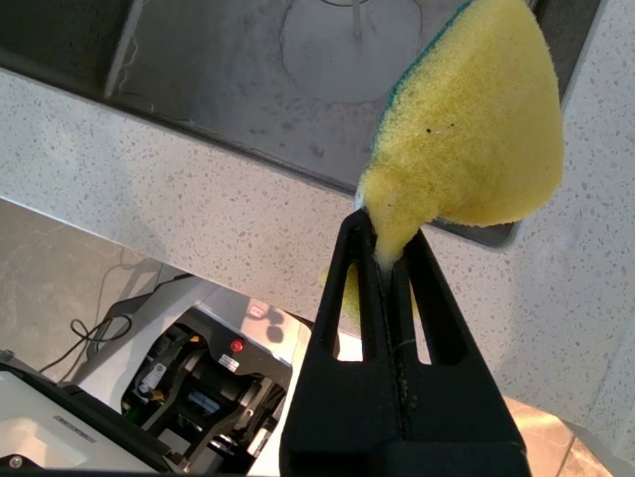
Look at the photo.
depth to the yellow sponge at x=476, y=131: 0.126 meters
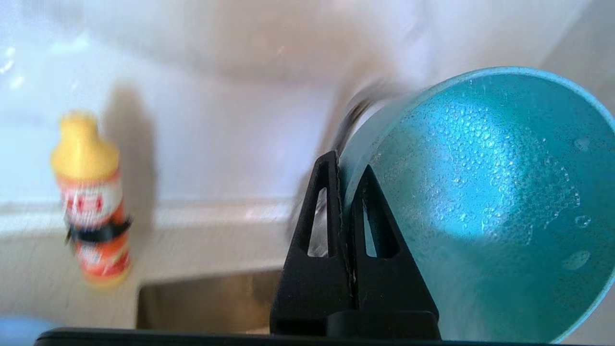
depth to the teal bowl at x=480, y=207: 0.160 meters
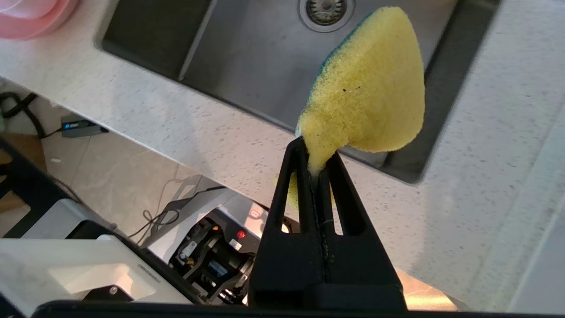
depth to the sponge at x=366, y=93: 0.110 meters
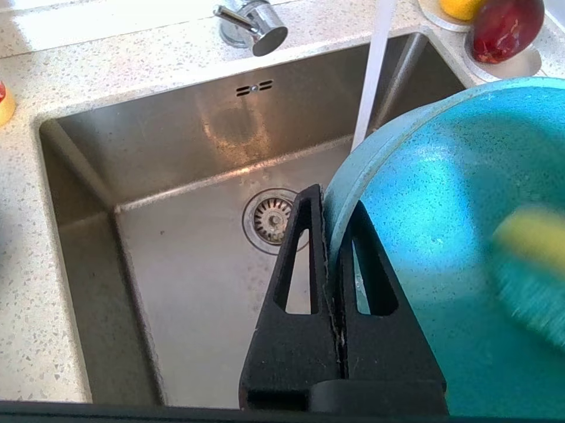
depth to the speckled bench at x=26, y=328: 0.310 meters
